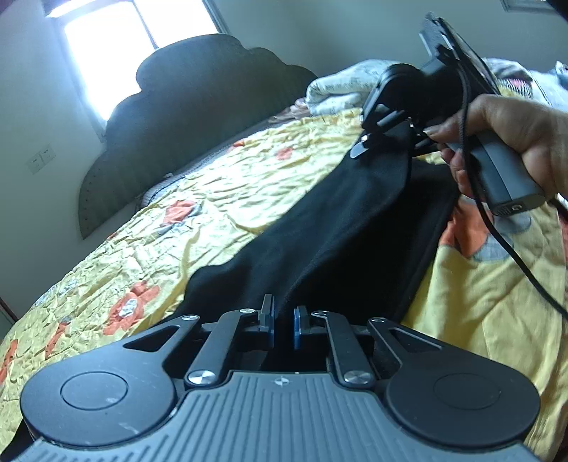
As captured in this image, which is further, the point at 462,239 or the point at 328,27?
the point at 328,27

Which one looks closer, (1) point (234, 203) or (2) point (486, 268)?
(2) point (486, 268)

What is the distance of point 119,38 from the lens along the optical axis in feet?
3.650

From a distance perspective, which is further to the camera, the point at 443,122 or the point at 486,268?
the point at 443,122

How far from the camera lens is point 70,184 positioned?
1189 millimetres

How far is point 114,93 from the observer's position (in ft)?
4.007

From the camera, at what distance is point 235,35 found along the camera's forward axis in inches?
61.11

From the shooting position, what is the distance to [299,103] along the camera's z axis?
1.192 m

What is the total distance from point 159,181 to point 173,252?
4.146 feet

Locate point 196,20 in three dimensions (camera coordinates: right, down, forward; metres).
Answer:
(-0.626, -1.590, 1.382)

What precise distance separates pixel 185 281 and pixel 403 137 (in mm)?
291

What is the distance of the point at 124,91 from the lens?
1253 millimetres

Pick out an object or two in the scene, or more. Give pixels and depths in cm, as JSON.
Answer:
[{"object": "yellow bed", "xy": [220, 192], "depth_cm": 51.2}]

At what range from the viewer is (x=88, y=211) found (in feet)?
4.127

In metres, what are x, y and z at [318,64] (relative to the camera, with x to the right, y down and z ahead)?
(0.323, -1.505, 1.937)

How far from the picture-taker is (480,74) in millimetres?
144

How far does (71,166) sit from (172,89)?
0.777 metres

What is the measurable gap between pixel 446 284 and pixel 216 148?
5.465 feet
